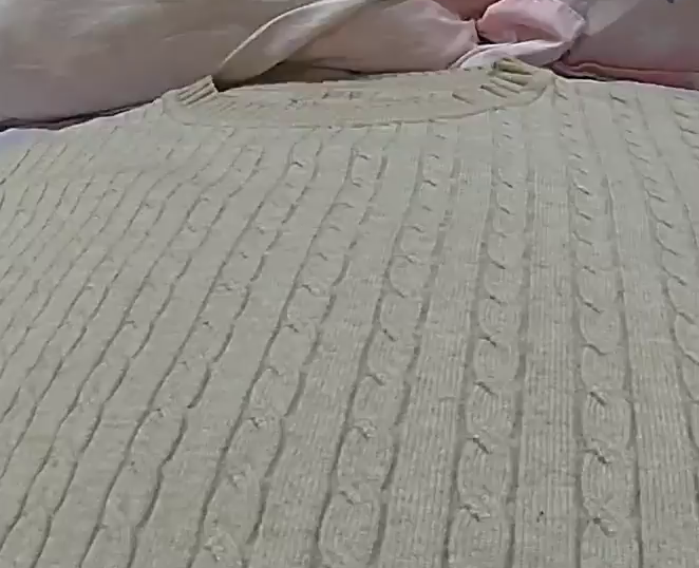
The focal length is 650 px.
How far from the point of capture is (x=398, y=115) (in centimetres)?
31.4

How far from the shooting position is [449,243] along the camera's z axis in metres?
0.213

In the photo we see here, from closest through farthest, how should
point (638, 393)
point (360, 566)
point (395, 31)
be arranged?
point (360, 566)
point (638, 393)
point (395, 31)

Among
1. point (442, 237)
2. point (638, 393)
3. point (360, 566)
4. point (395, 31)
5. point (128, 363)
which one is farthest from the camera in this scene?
point (395, 31)

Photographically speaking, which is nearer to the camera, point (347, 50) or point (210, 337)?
point (210, 337)

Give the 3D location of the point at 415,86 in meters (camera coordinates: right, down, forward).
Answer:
(0.032, -0.111, 0.352)

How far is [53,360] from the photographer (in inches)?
7.59

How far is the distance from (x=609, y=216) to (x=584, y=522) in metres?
0.130

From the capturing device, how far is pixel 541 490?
0.130 m

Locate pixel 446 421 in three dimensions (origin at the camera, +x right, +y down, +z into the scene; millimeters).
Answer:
(22, 32, 148)

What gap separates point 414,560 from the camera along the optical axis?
0.118m

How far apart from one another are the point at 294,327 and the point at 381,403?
4.1cm

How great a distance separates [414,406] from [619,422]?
4.9cm

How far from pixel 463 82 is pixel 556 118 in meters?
0.072

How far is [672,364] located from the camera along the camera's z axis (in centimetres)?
15.6

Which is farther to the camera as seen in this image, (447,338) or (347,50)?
(347,50)

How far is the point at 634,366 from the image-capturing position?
0.157m

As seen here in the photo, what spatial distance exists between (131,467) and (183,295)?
0.071 metres

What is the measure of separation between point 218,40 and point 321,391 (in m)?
0.334

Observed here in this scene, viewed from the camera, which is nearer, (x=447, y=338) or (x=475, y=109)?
(x=447, y=338)

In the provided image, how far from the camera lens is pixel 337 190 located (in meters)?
0.255

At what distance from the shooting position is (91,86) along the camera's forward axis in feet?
1.466

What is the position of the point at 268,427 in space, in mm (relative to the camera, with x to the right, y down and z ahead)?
(-20, 34, 154)
